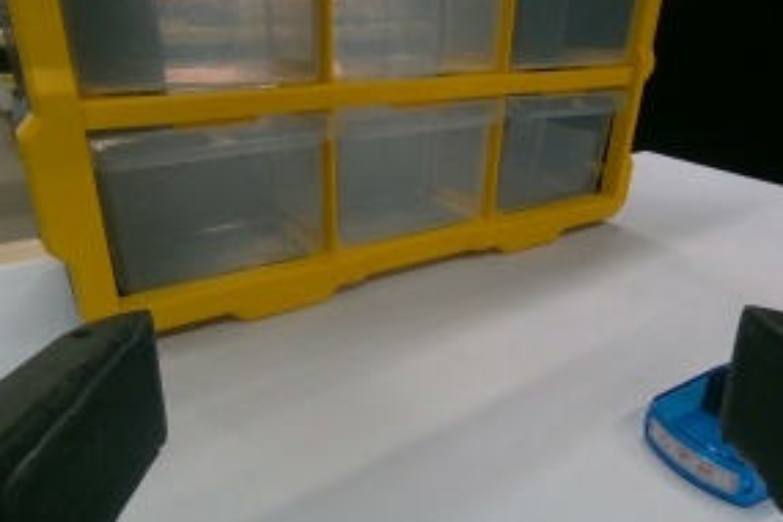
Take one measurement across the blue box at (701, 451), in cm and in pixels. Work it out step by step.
True size ≈ 4.8 cm
Edge pixels: (681, 382), (715, 495)
Apparent size = √((715 - 681)² + (495 - 382)²) = 118 px
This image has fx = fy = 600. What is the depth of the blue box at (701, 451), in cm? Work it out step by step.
Distance from the camera = focal length · true size / apparent size = 600 · 4.8 / 118 = 24.4 cm
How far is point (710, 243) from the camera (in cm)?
44.7
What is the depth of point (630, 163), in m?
0.46
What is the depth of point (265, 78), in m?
0.29
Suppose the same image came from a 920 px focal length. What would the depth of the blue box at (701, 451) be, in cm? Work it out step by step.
Distance from the camera = focal length · true size / apparent size = 920 · 4.8 / 118 = 37.4 cm
